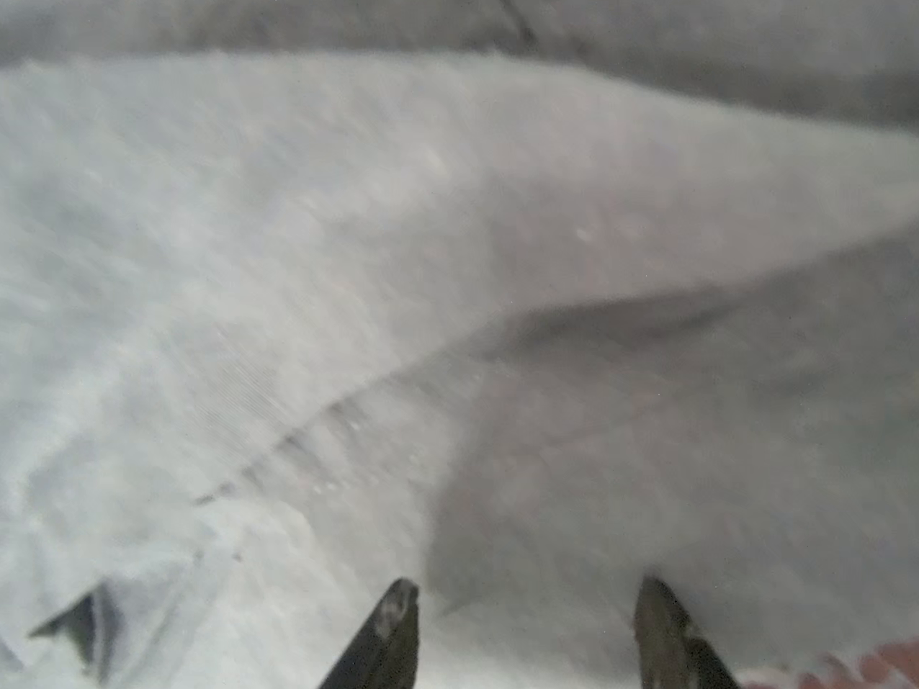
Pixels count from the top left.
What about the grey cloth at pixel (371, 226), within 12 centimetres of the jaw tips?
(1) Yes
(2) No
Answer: 1
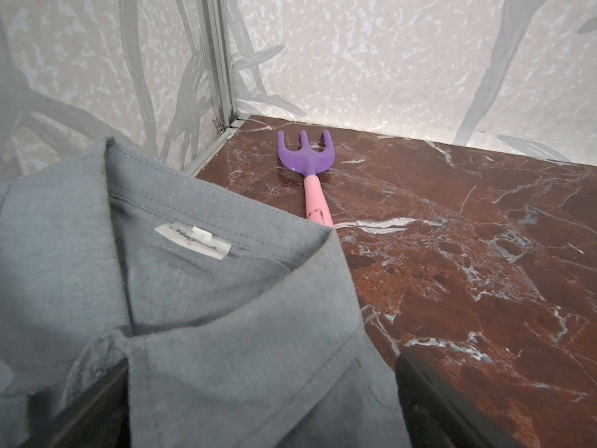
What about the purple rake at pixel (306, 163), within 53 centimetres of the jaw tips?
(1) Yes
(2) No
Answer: 1
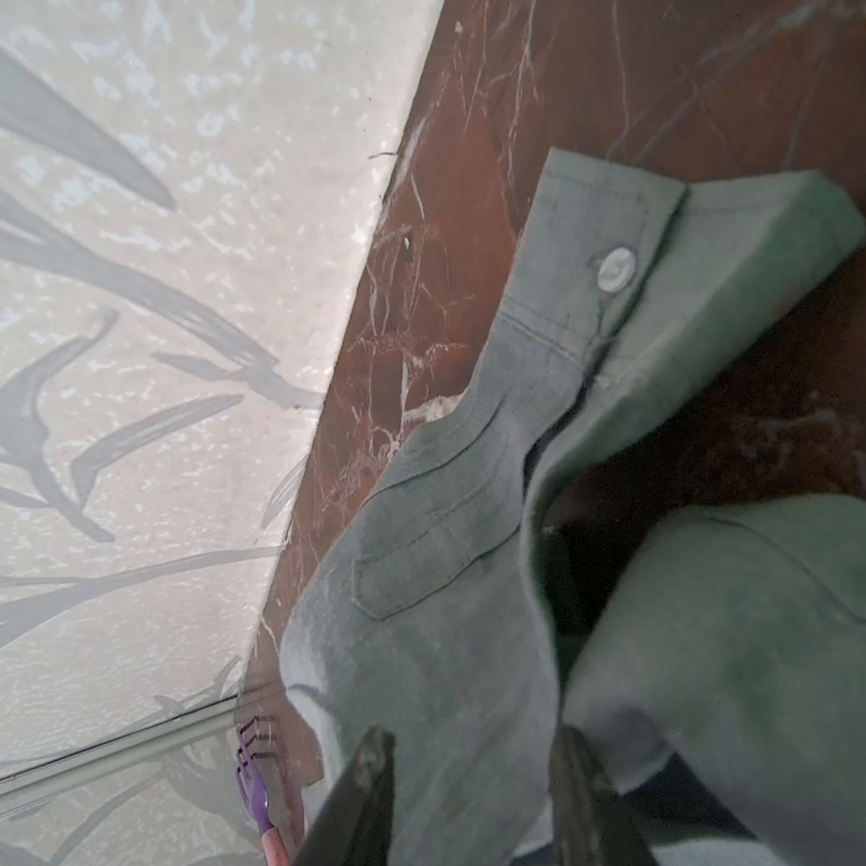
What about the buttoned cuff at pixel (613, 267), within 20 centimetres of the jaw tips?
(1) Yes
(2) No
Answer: 1
